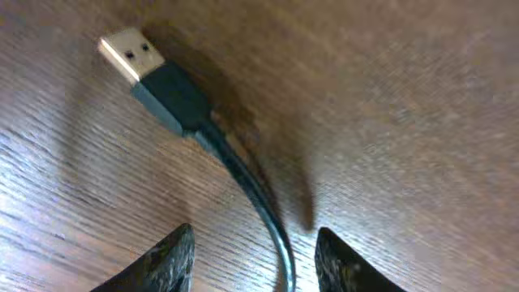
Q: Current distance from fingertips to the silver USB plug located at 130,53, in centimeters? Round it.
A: Roughly 7 centimeters.
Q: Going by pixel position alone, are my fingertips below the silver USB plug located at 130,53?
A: Yes.
